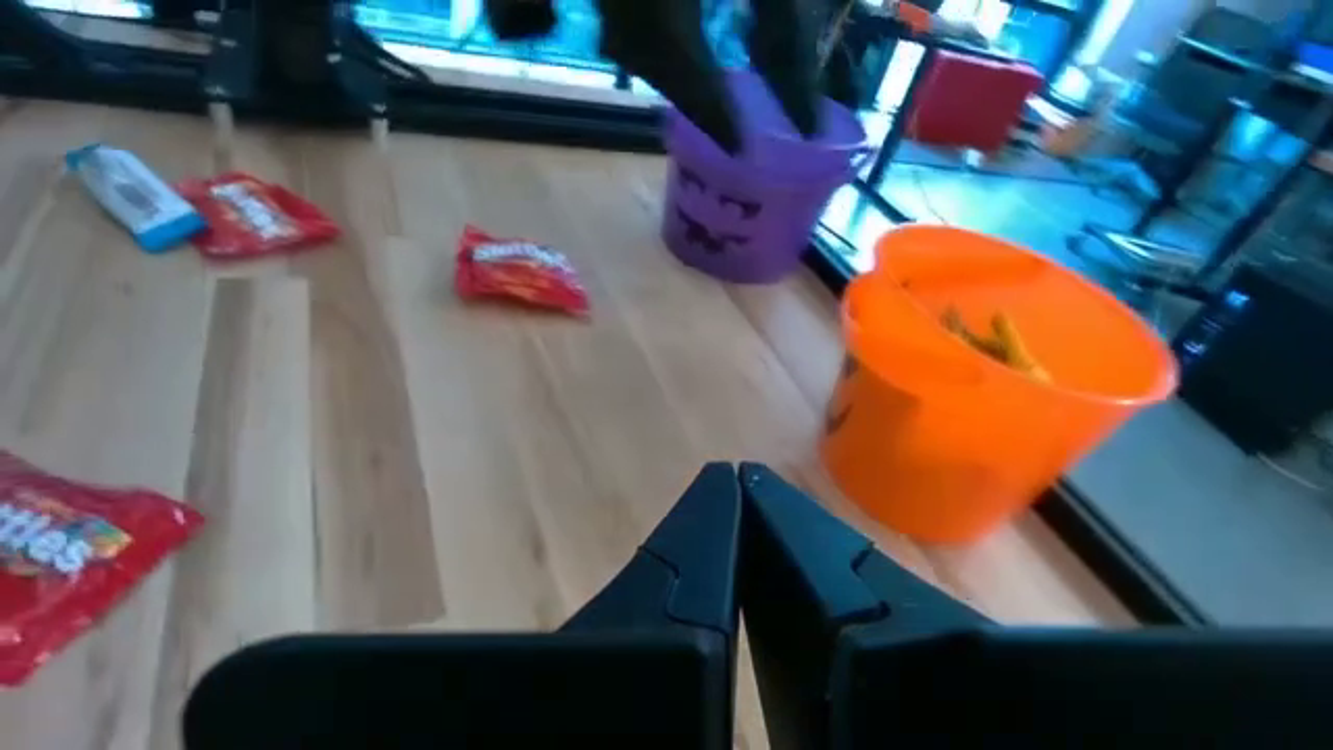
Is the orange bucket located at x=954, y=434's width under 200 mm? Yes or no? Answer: Yes.
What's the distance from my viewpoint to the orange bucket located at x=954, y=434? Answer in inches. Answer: 11.6 in from the camera.
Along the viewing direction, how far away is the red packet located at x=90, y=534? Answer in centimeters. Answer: It's roughly 22.8 cm from the lens.
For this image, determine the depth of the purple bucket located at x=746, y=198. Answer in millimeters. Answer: The depth is 453 mm.
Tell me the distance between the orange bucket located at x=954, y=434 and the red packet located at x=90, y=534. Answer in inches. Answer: Just about 12.9 in.
